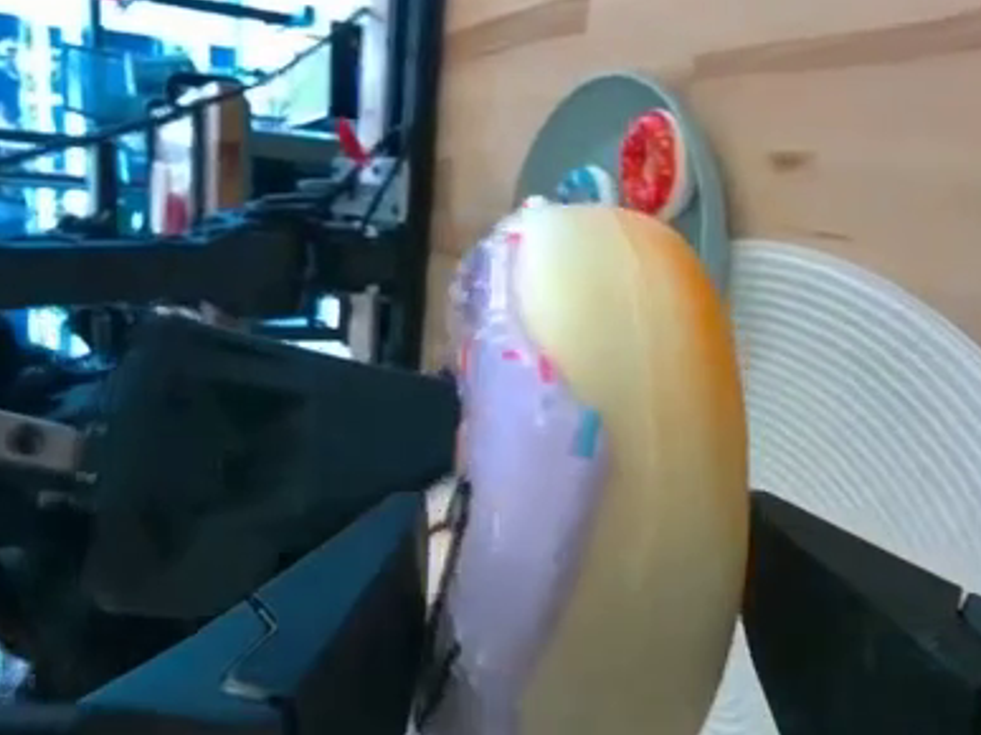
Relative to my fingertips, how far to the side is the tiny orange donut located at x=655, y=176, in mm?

Right: 51 mm.

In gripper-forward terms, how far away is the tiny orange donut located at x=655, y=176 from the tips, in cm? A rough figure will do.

About 29 cm.

